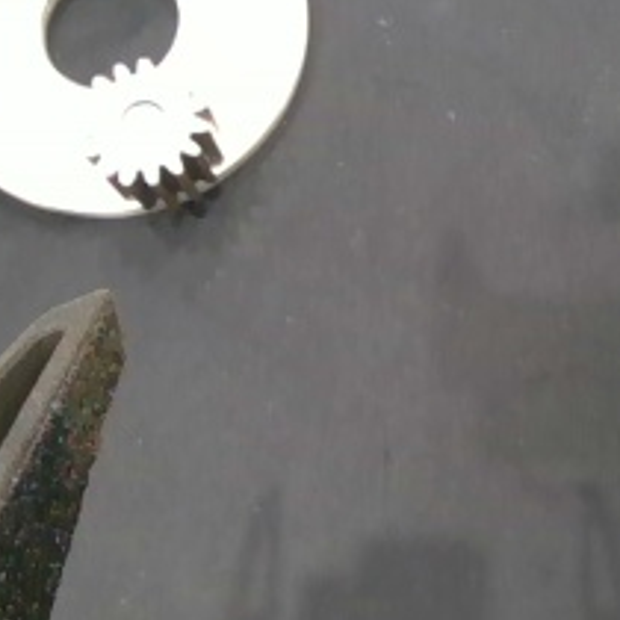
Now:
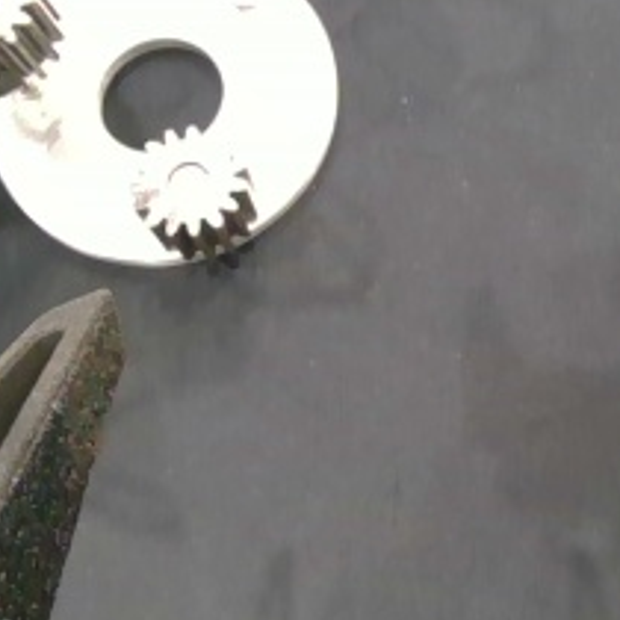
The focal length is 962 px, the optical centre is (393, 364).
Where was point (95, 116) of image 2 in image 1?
[38, 48]
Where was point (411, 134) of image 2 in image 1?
[391, 60]
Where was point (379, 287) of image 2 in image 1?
[360, 233]
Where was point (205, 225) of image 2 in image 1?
[164, 173]
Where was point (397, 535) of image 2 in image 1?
[387, 505]
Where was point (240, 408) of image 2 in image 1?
[213, 371]
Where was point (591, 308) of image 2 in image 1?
[593, 250]
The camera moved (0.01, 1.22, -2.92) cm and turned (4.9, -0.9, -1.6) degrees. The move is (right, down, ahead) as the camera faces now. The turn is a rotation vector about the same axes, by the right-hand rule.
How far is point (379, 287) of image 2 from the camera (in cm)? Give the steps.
In image 1: (360, 233)
Lens distortion: small
Without the rotation = (360, 233) rotated by (-4.9, 0.9, 1.6) degrees = (378, 315)
Parallax in y = 315 − 287 = 28 px
Pixels from centre = 315 − 364 = -49 px
Depth = (focal length × move down − pixels from centre × move ahead) / parallax = (962 × 1.22 − (-49) × (-2.92)) / 28 = (1173.64 − 143.08) / 28 = 1030.56 / 28 = 36.8 cm
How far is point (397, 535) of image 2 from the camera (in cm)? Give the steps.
In image 1: (387, 505)
Lens distortion: small
Without the rotation = (387, 505) rotated by (-4.9, 0.9, 1.6) degrees = (397, 590)
Parallax in y = 590 − 535 = 55 px
Pixels from centre = 590 − 364 = 226 px
Depth = (focal length × move down − pixels from centre × move ahead) / parallax = (962 × 1.22 − 226 × (-2.92)) / 55 = (1173.64 − (-659.92)) / 55 = 1833.56 / 55 = 33.3 cm
